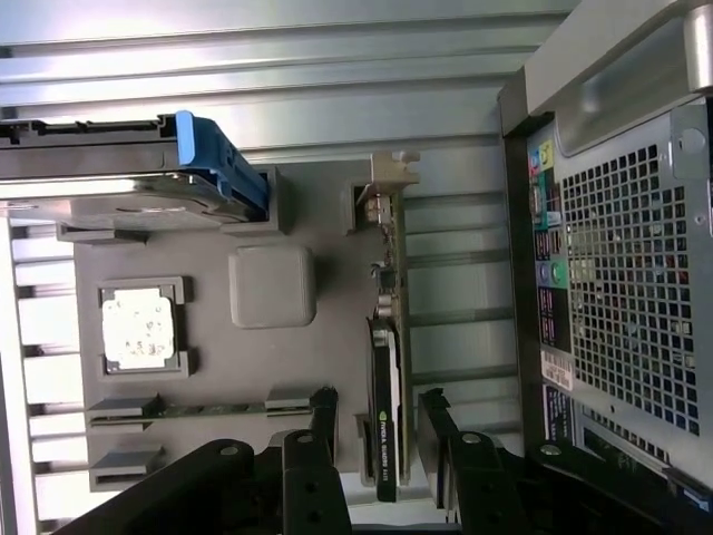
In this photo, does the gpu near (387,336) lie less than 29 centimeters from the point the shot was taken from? yes
